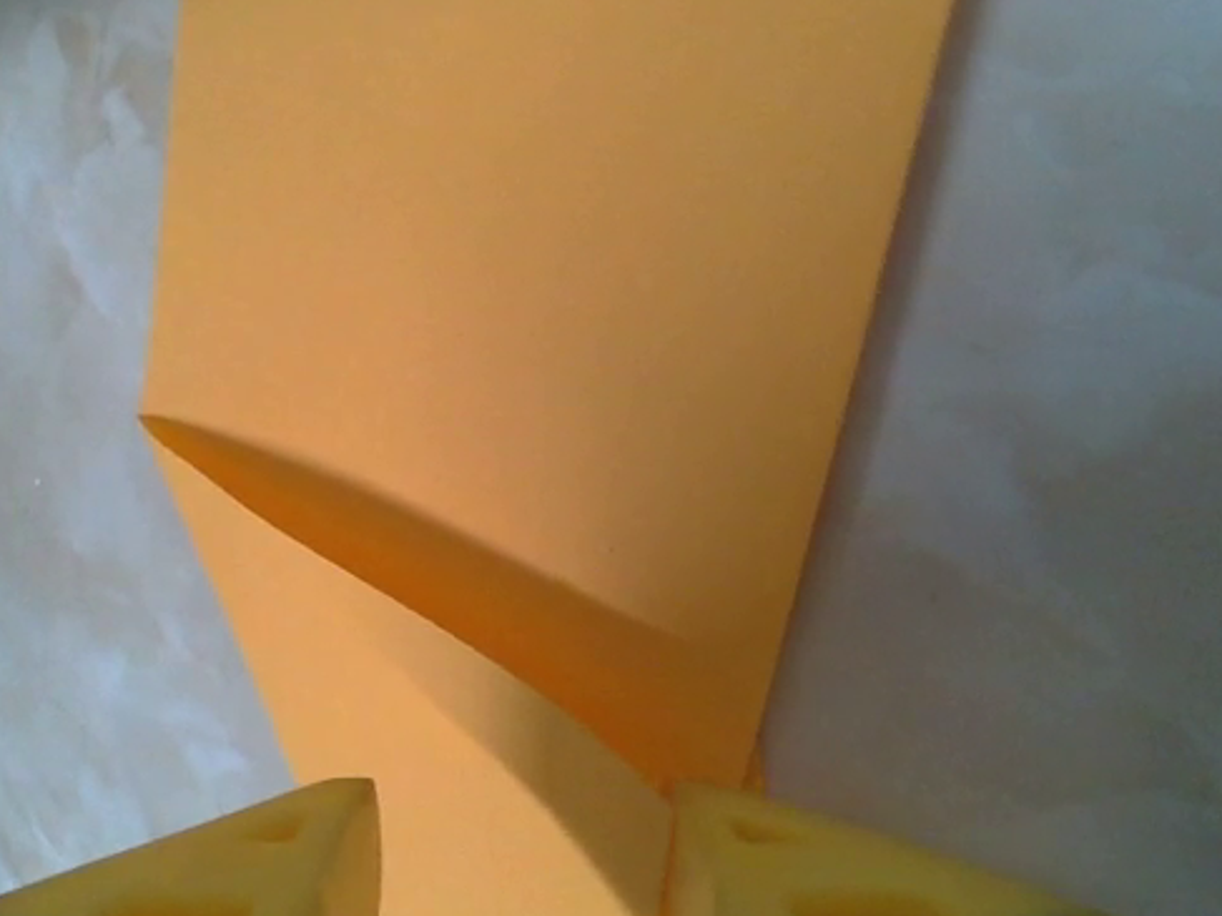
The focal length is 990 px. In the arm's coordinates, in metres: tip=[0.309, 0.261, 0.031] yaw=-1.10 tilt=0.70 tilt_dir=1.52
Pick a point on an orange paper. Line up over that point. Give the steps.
Orange paper: pixel (545, 134)
Spot straight below the gripper: (605, 771)
Error right in the image ~ -0.008 m
Error up in the image ~ 0.067 m
Image right, in the arm's axes = (cos(yaw), sin(yaw)) = (cos(-1.10), sin(-1.10)) = (0.454, -0.891)
Image up, in the arm's axes = (-sin(yaw), cos(yaw)) = (0.891, 0.454)
Move = error right * image right + error up * image up = -0.008 * (0.454, -0.891) + 0.067 * (0.891, 0.454) = (0.056, 0.038) m
Target = tip + move = (0.309, 0.261) + (0.056, 0.038) = (0.365, 0.299) m
Distance to move = sqrt(0.056**2 + 0.038**2) = 0.068 m
Lined up already (within 0.02 m)? 0.068 >= 0.02, so no
